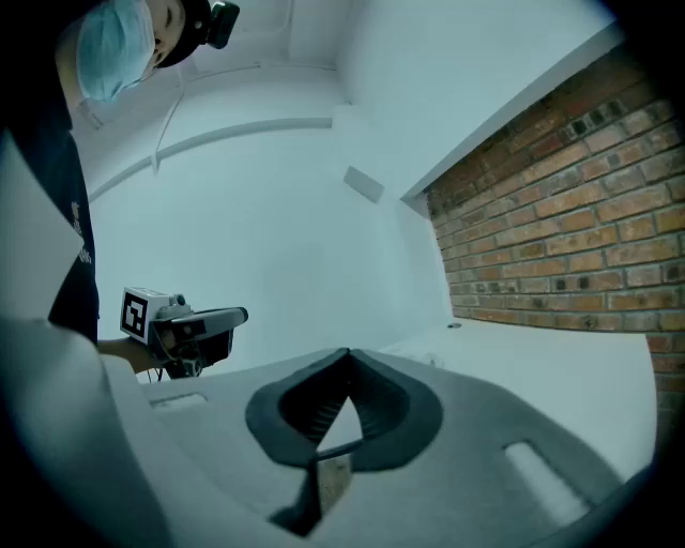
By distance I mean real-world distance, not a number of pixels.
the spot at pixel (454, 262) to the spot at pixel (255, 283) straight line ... 0.989 m
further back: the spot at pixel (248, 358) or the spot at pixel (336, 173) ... the spot at pixel (336, 173)
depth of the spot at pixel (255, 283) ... 0.747 m
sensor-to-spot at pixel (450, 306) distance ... 0.774 m
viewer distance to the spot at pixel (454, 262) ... 0.712 m
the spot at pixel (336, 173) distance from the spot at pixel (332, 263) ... 0.553 m
